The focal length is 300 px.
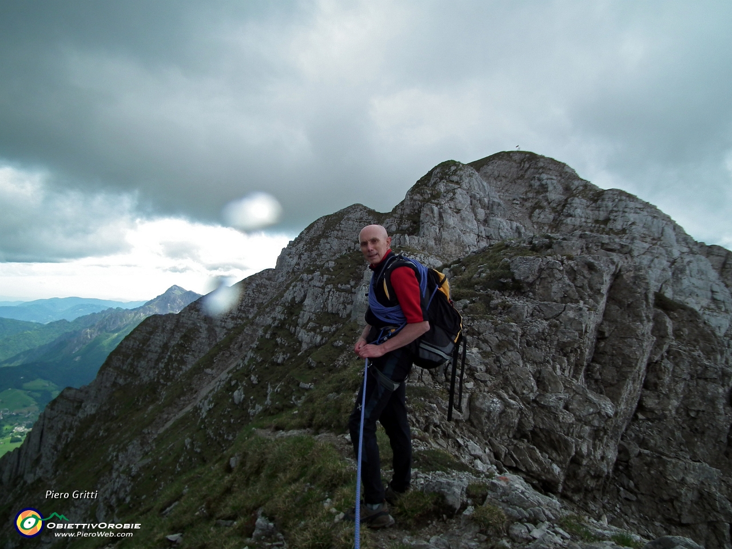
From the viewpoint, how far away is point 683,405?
64.3 ft

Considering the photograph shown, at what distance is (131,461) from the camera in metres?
49.7

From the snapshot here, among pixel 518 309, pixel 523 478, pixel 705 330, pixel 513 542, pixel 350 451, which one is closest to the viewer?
pixel 513 542

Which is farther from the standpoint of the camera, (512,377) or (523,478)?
(512,377)

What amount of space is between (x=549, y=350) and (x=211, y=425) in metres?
41.0

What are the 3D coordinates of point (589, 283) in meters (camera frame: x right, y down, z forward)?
(14.12, 0.59, 19.20)

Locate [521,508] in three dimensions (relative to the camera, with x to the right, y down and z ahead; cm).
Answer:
(285, 430, 559)

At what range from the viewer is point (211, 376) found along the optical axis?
63969mm

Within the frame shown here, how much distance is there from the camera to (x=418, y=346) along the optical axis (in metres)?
5.21

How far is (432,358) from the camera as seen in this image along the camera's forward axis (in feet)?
17.1

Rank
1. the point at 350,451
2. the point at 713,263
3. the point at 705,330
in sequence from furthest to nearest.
the point at 713,263
the point at 705,330
the point at 350,451

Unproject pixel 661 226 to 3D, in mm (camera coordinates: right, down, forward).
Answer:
(65221, -10544, 67250)

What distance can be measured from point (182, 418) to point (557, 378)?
55.4 meters

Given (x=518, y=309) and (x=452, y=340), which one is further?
(x=518, y=309)

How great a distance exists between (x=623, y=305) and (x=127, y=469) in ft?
199

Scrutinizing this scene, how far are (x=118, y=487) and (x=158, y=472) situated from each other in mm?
9410

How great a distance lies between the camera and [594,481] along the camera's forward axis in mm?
13414

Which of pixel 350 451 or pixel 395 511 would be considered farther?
pixel 350 451

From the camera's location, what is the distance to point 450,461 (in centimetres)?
795

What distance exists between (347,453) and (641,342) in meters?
20.6

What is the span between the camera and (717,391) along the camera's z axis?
19328mm

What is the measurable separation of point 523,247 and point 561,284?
15.9 feet

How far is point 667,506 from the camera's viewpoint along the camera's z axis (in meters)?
15.0
